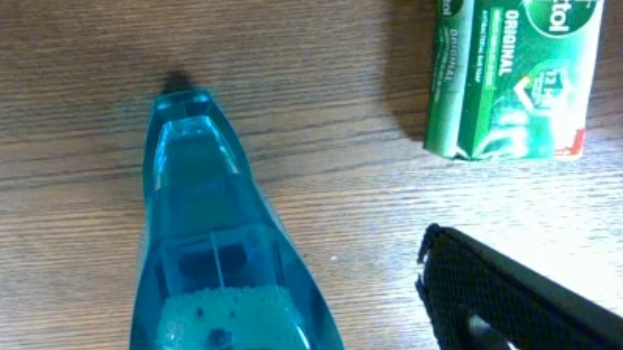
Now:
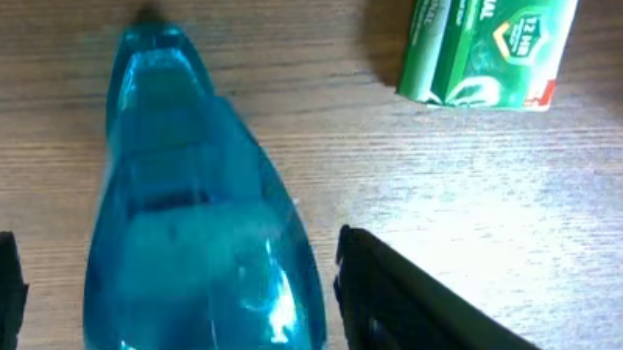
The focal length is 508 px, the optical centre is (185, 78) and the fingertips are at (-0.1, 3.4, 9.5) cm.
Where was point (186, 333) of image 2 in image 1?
out of view
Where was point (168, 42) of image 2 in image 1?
[198, 110]
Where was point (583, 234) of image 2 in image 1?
out of view
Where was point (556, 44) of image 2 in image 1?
[580, 94]
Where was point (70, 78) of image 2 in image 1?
[109, 150]
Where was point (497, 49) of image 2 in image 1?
[520, 102]
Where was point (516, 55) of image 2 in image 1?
[539, 107]
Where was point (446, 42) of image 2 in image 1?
[467, 99]
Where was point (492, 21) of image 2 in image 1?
[512, 76]
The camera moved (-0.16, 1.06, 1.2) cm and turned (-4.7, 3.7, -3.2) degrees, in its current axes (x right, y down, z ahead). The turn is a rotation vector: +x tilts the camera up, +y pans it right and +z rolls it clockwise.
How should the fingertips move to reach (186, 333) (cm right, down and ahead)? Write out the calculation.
Match in image 1: out of view, so can't triangulate
Depth ≈ 7.8 cm
Right of the camera = (x - centre x) × depth / focal length = (186 - 185) × 7.8 / 508 = 0.0 cm
Down from the camera = (y - centre y) × depth / focal length = (333 - 78) × 7.8 / 508 = 3.9 cm
From the fingertips = (right, down, depth) - fingertips = (0.0, 3.9, 7.8) - (-0.1, 3.4, 9.5) = (0.1, 0.5, -1.7) cm
If I closed now, would that point be between the fingertips? yes
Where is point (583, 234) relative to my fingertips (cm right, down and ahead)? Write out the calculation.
Match in image 1: out of view, so can't triangulate
Depth ≈ 24.0 cm
Right of the camera ≈ 19.1 cm
Down from the camera ≈ 7.5 cm
From the fingertips = (right, down, depth) - fingertips = (19.1, 7.5, 24.0) - (-0.1, 3.4, 9.5) = (19.2, 4.1, 14.5) cm
If I closed now, would that point be between the fingertips? no
